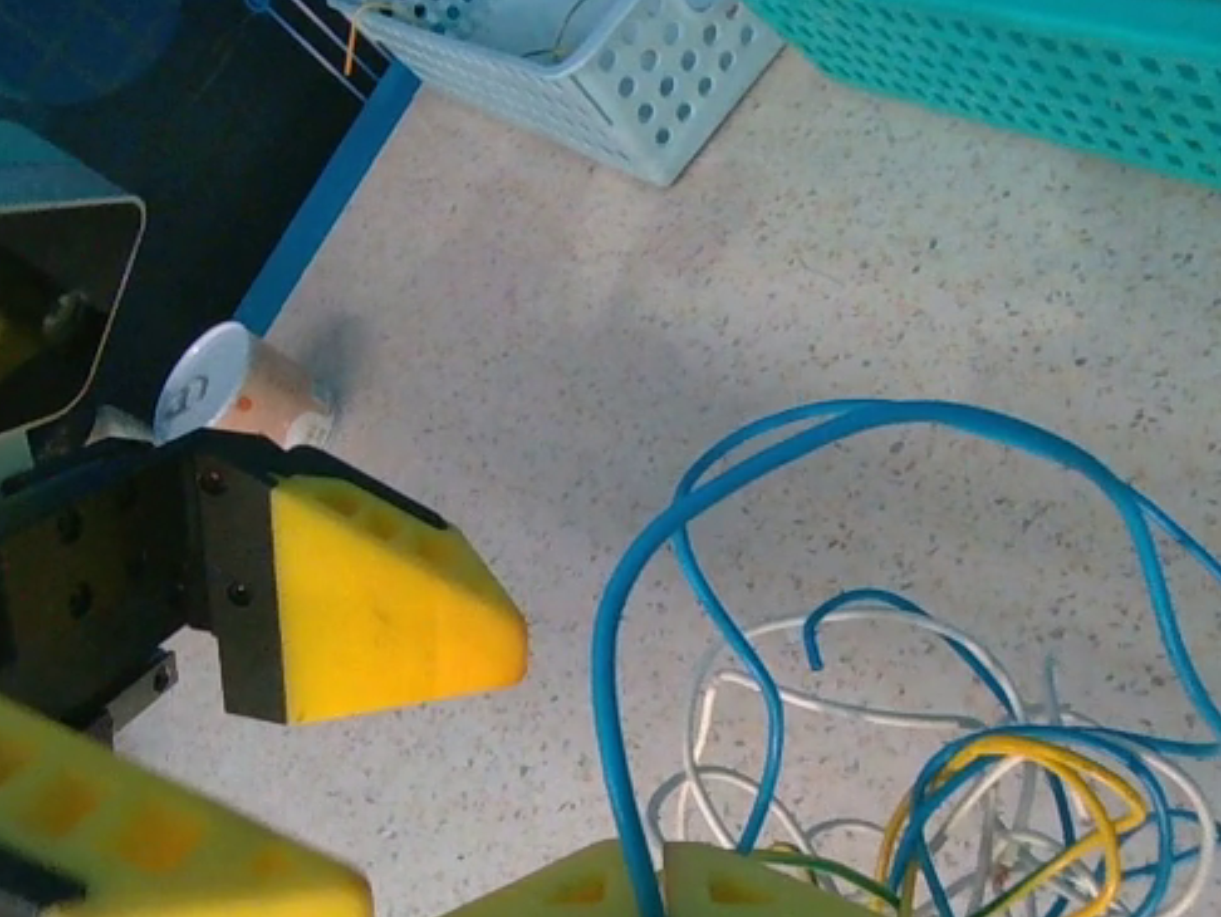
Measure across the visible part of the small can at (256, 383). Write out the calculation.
Real size: about 8.5 cm
Endpoints: (166, 380), (321, 386)
Size in pixels = sqrt((321 - 166)^2 + (386 - 380)^2) = 155 px
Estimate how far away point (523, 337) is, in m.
0.475
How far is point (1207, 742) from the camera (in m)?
0.246
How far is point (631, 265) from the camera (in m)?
0.452
